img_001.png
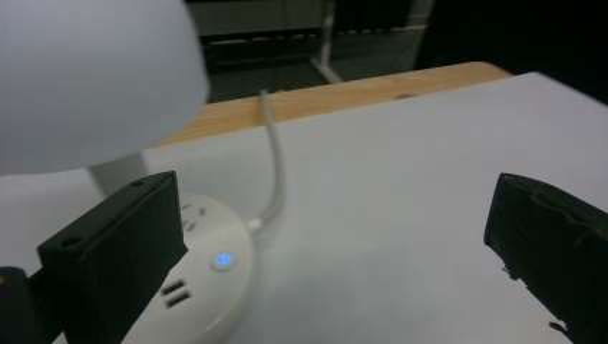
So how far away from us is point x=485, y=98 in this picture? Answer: Roughly 44.3 cm.
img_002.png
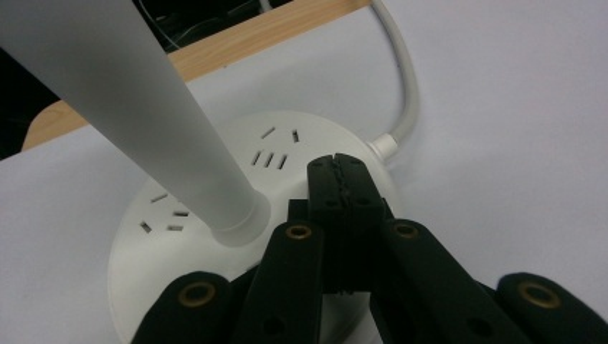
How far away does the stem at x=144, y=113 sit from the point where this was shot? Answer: Its depth is about 6.6 cm.
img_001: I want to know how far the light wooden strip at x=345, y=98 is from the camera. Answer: It's 43.8 cm away.
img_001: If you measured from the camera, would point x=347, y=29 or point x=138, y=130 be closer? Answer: Point x=138, y=130.
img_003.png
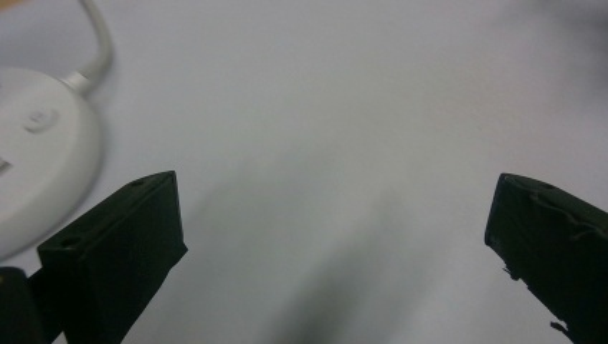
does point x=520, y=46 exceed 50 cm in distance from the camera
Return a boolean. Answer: false
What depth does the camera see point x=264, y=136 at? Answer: Somewhere near 19.8 cm.
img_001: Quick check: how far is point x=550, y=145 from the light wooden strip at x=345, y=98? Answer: I get 25.6 cm.
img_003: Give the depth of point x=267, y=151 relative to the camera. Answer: 19.2 cm from the camera.
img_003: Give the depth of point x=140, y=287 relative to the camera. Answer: Roughly 7.1 cm.
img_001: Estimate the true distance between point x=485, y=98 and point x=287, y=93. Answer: Just about 28.4 cm.
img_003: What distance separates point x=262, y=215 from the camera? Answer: Its depth is about 17.1 cm.
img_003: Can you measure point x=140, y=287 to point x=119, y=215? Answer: Somewhere around 1.8 cm.
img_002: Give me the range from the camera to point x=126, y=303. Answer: 10.8 cm from the camera.
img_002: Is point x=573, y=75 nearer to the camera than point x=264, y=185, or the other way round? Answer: Point x=264, y=185 is the nearer one.
